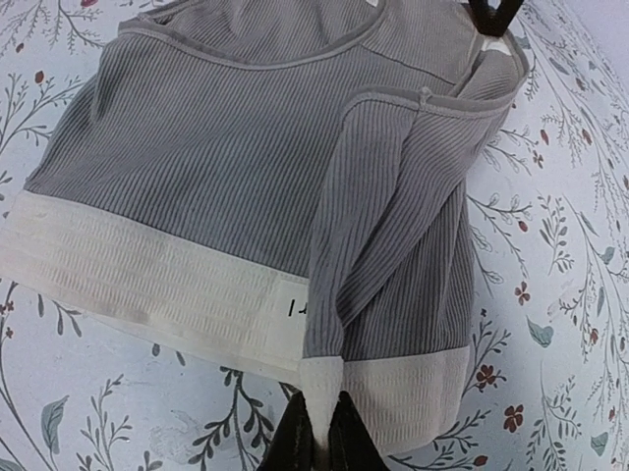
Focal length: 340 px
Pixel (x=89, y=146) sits 113 mm from the camera.
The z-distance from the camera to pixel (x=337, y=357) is 81 mm.
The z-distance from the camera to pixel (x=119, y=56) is 115 mm.
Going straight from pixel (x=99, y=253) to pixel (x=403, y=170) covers 115 mm.
